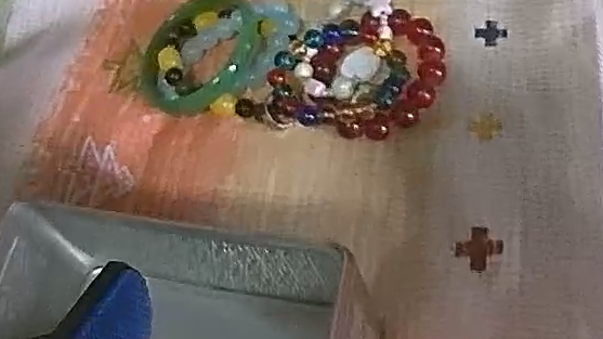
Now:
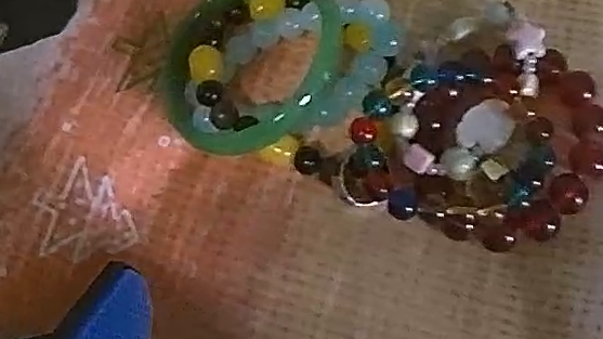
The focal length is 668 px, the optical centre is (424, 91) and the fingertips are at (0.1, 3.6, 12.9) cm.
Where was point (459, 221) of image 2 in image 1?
[346, 120]
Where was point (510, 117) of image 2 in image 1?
[375, 55]
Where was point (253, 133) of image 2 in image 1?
[204, 92]
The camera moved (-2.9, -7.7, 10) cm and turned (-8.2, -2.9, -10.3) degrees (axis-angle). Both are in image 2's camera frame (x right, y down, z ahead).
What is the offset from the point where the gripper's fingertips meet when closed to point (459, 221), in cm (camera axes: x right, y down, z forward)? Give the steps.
Same point in image 1: (346, 120)
Lens distortion: small
Corrected for the turn = (346, 120) rotated by (8.2, 2.9, 10.3) degrees = (384, 13)
Parallax in y = 13 - 221 = -208 px
Pixels from centre = 13 - 91 = -78 px
Depth = (focal length * move down - pixels from centre * move ahead) / parallax = (668 * (-7.7) - (-78) * 10) / (-208) = (-5143.6 - (-780)) / (-208) = -4363.6 / (-208) = 21.0 cm
Right of the camera = (x - centre x) * depth / focal length = (459 - 424) * 21.0 / 668 = 1.1 cm
Down from the camera = (y - centre y) * depth / focal length = (221 - 91) * 21.0 / 668 = 4.1 cm
Offset = (right, down, depth) - fingertips = (1.1, 4.1, 21.0) - (0.1, 3.6, 12.9) = (1.0, 0.5, 8.1) cm
If I closed now, would that point be between the fingertips? no
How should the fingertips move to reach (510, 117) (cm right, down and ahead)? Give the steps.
Same point in image 1: (375, 55)
Lens distortion: small
Corrected for the turn = (375, 55) rotated by (8.2, 2.9, 10.3) degrees = (424, -47)
Parallax in y = -47 - 117 = -164 px
Pixels from centre = -47 - 91 = -138 px
Depth = (focal length * move down - pixels from centre * move ahead) / parallax = (668 * (-7.7) - (-138) * 10) / (-164) = (-5143.6 - (-1380)) / (-164) = -3763.6 / (-164) = 22.9 cm
Right of the camera = (x - centre x) * depth / focal length = (510 - 424) * 22.9 / 668 = 2.9 cm
Down from the camera = (y - centre y) * depth / focal length = (117 - 91) * 22.9 / 668 = 0.9 cm
Offset = (right, down, depth) - fingertips = (2.9, 0.9, 22.9) - (0.1, 3.6, 12.9) = (2.8, -2.7, 10.0) cm
If I closed now, would that point be between the fingertips? no
